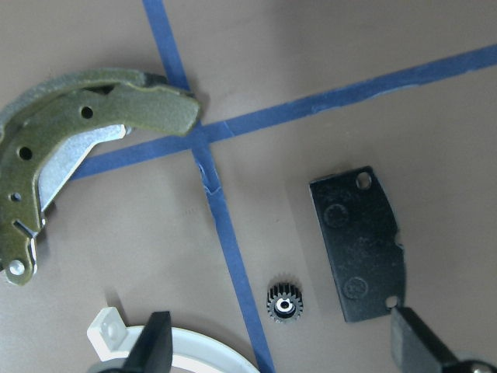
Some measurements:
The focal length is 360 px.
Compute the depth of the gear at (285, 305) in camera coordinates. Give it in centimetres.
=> 21.7 centimeters.
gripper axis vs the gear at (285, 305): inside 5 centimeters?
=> Yes.
